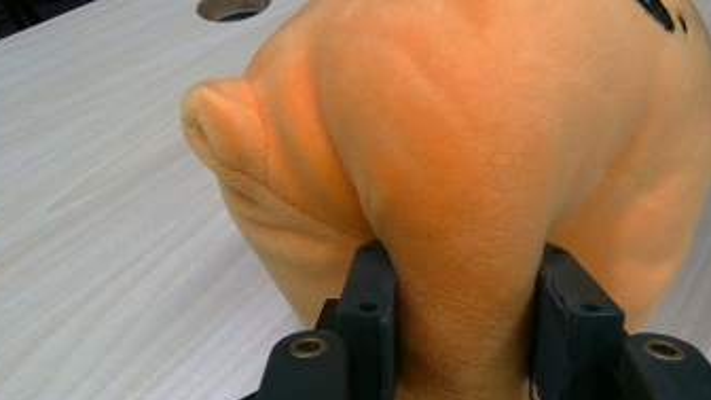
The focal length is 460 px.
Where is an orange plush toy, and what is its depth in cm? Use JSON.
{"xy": [464, 130], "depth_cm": 7.5}
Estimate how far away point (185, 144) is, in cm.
22.7
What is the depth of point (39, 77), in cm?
26.3
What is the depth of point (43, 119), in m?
0.240
